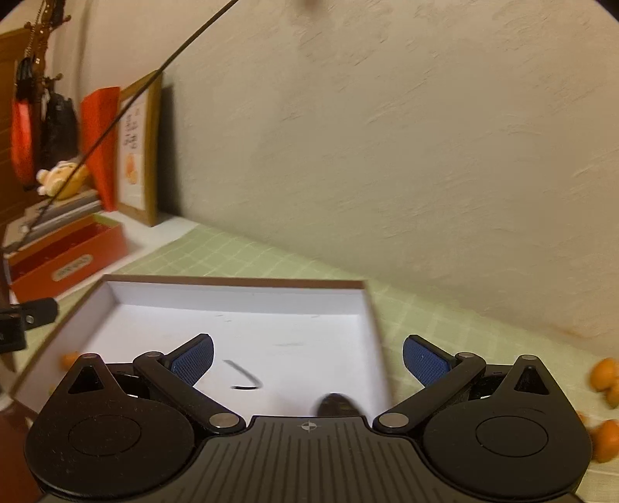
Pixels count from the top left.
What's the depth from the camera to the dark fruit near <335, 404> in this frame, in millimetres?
189 mm
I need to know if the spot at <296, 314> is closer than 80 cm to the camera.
yes
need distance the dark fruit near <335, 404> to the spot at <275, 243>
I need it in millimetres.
337 mm
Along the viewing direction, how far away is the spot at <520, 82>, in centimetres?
19.3 cm
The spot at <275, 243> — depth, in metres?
0.488 m
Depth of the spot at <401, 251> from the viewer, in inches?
14.3 in
